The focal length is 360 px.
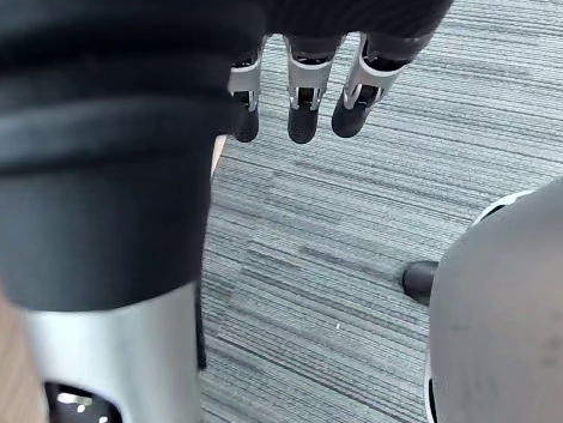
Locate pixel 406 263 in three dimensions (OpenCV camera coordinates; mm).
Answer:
(189, 79, 566)

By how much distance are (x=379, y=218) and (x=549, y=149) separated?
0.827 ft

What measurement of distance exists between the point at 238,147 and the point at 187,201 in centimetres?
63.2

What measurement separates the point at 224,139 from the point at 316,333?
38.6cm

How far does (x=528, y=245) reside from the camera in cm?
15.2

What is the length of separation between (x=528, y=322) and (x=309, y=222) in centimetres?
47.8

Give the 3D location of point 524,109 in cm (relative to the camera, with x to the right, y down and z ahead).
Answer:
(35.9, -15.1, 57.3)

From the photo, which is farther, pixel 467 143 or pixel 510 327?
pixel 467 143

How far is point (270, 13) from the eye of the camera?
6.8 centimetres

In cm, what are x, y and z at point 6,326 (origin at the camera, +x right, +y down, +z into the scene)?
(-49.5, 20.8, 59.9)

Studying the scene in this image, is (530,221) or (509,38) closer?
(530,221)

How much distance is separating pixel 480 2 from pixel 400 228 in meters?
0.393

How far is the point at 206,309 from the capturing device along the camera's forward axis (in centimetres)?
62.5

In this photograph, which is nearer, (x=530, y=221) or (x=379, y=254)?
(x=530, y=221)

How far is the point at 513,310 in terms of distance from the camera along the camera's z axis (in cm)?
14.7

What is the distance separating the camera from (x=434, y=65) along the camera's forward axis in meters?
0.618

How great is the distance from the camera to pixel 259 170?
2.151ft

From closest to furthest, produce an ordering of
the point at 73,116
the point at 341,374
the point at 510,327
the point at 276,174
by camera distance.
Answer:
the point at 73,116 < the point at 510,327 < the point at 341,374 < the point at 276,174

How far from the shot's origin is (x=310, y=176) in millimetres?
631

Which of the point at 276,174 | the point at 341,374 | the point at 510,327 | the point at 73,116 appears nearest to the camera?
the point at 73,116

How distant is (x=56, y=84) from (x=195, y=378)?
55mm

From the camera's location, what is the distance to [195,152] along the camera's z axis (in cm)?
5.6

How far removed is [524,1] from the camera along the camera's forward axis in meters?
0.603
